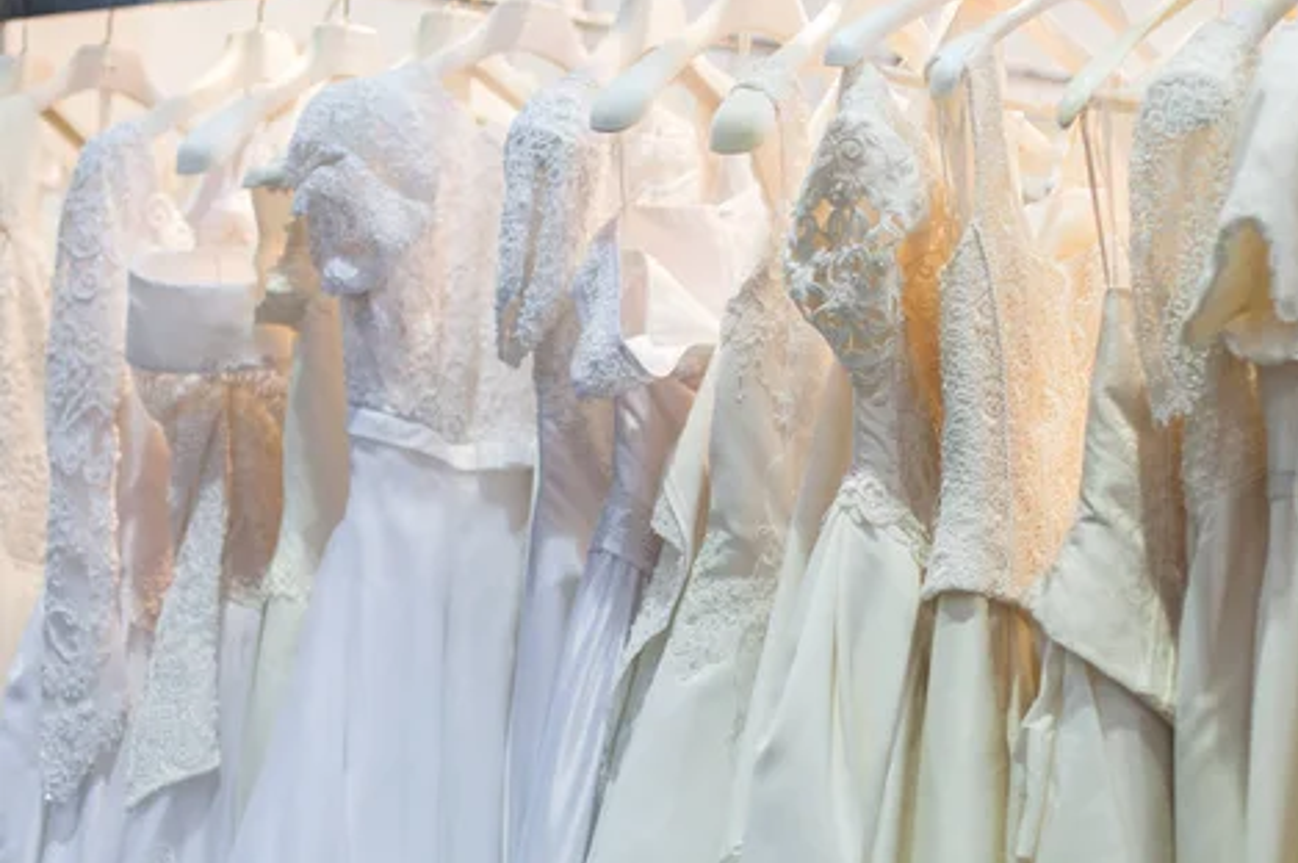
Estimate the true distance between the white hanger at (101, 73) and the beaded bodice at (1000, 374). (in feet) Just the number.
4.2

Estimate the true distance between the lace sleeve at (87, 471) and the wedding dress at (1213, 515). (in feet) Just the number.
4.2

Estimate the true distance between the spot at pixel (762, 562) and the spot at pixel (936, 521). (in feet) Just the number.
0.7

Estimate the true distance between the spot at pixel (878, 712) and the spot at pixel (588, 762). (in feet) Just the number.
1.2

